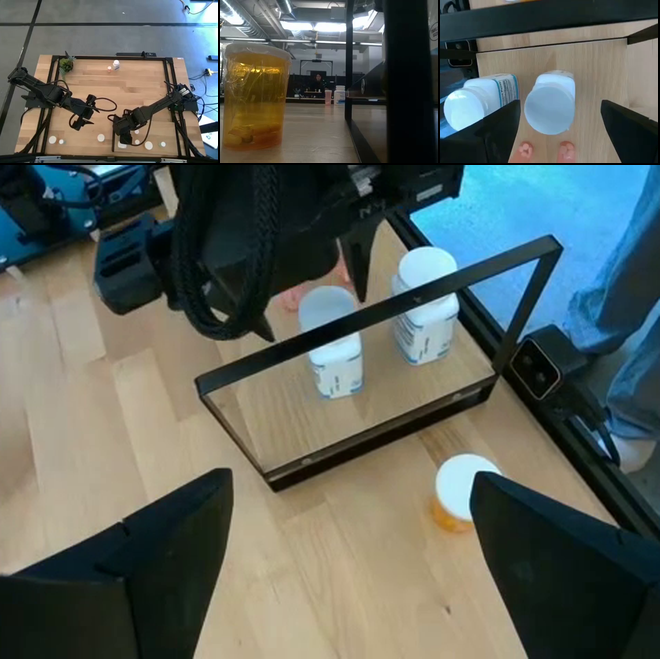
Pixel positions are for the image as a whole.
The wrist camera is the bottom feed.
The vector from the shelf @ [342, 412] to pixel [114, 243] has a length of 198 millimetres.
From pixel [447, 225] to pixel [634, 292] it is 770 millimetres.
Of pixel [114, 243] and pixel [443, 455], the one farther from the camera is pixel [443, 455].
